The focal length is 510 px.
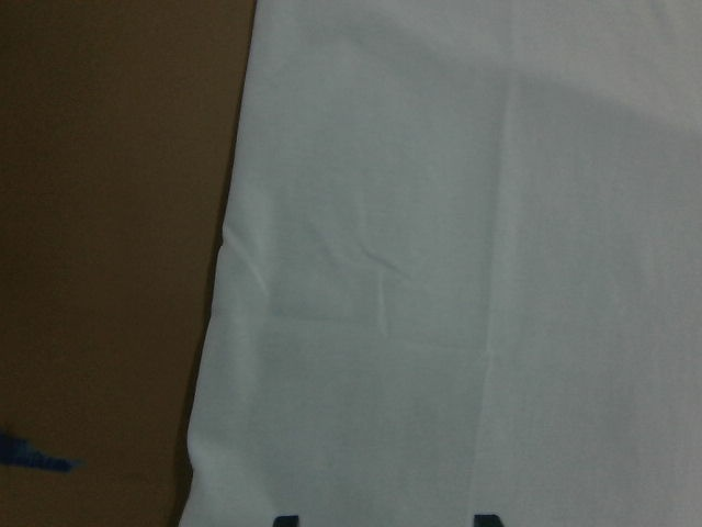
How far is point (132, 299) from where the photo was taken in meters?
0.208

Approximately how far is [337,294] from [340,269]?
0.039 ft

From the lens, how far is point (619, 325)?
28.7cm

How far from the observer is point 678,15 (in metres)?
0.330

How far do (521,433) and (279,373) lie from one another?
130mm

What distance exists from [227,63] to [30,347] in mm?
144

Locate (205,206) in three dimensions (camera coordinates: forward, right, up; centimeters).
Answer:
(22.1, -6.3, 2.6)

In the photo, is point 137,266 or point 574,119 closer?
point 137,266

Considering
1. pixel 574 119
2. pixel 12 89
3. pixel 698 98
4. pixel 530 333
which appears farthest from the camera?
pixel 698 98

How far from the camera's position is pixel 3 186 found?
19.7 cm

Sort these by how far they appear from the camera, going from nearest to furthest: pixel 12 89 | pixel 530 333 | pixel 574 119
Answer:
1. pixel 12 89
2. pixel 530 333
3. pixel 574 119

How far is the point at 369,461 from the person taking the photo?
233mm

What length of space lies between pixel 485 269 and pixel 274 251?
10.9 cm

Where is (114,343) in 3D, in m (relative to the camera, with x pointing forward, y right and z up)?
(0.205, -0.095, -0.031)

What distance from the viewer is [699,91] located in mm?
329

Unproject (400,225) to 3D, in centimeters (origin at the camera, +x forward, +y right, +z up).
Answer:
(25.0, 2.4, 2.0)

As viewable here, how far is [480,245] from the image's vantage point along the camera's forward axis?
10.37 inches

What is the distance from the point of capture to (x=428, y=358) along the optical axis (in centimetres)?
24.8

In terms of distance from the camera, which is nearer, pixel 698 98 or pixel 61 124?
pixel 61 124

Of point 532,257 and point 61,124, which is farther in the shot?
point 532,257

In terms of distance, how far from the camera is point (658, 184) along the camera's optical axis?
1.010ft

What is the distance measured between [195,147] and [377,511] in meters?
0.182

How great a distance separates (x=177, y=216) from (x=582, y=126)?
0.229 m
